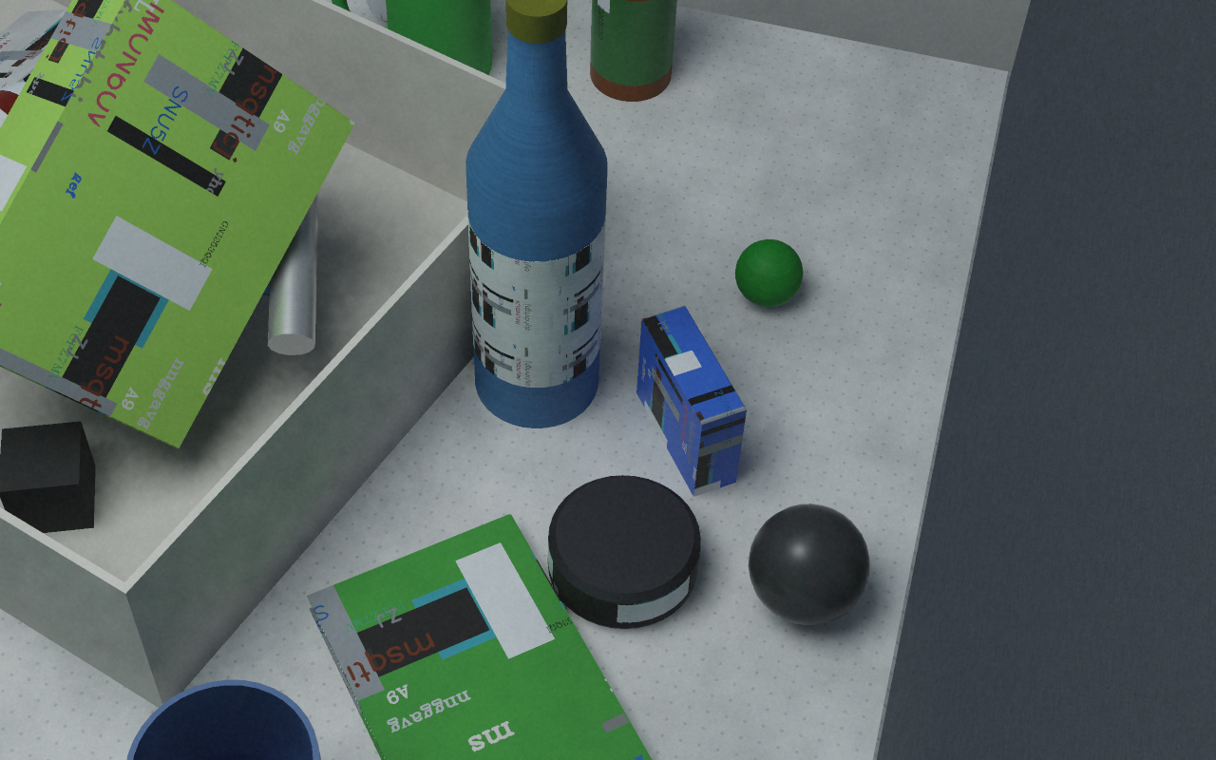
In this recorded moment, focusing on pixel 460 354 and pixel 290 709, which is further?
pixel 460 354

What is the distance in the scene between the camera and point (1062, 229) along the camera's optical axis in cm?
219.3

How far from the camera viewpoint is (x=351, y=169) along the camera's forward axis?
1.24m

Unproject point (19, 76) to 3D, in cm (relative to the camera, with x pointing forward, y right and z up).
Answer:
(114.6, -36.5, 18.8)

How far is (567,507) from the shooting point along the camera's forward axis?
1034 mm

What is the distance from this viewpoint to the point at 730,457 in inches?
41.97

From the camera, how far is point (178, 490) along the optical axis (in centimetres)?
107.2

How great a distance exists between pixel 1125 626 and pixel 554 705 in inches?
40.84

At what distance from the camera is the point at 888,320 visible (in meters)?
1.17

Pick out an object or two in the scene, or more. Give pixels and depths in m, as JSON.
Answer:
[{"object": "ball", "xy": [808, 564], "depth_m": 0.985}, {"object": "bottle", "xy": [536, 233], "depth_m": 0.975}]

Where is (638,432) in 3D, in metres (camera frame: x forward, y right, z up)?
(1.112, 0.019, -0.032)

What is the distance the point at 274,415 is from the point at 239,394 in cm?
2.7

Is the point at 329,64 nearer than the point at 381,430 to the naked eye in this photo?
No

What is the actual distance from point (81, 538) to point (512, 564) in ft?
0.81

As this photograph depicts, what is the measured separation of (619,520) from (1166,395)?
1.18 m

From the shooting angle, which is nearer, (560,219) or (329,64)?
(560,219)

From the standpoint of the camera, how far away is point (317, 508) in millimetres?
1043

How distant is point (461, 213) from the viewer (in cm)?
121.4
